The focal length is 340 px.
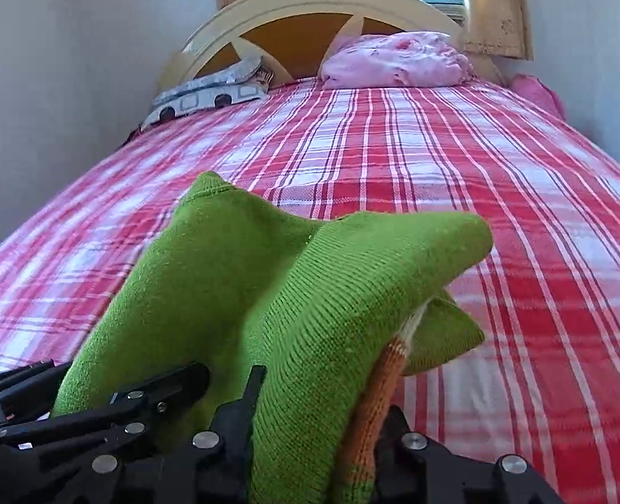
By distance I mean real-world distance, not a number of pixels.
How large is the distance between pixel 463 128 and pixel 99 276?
645 mm

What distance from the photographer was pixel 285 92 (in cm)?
125.7

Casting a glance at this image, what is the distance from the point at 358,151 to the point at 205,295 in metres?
0.425

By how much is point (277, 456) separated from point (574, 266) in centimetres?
29.7

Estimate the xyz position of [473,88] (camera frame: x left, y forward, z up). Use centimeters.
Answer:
(-53.8, 95.8, 55.8)

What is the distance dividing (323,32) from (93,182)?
116.5 cm

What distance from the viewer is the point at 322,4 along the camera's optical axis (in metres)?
1.251

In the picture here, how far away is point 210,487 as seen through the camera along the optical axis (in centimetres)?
5.9

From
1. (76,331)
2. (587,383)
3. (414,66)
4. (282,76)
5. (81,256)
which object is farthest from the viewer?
(282,76)

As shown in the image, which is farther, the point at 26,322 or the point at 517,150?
the point at 517,150

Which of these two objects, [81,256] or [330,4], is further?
[330,4]

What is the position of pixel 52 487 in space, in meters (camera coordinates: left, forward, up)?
(0.060, 0.048, -0.052)

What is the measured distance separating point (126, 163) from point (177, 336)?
34.98 inches

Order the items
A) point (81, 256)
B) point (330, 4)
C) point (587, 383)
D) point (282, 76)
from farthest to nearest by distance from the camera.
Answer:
point (282, 76)
point (330, 4)
point (81, 256)
point (587, 383)

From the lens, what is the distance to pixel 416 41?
1.058 meters

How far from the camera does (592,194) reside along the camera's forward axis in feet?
1.091

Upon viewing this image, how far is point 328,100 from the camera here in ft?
3.152

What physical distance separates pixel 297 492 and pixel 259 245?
14.3cm

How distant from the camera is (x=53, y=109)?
1399 mm

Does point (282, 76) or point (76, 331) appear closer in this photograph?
point (76, 331)

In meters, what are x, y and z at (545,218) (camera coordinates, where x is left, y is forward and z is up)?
(-0.249, 0.301, 0.042)

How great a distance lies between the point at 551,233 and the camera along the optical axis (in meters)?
0.280

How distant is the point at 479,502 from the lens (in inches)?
2.16
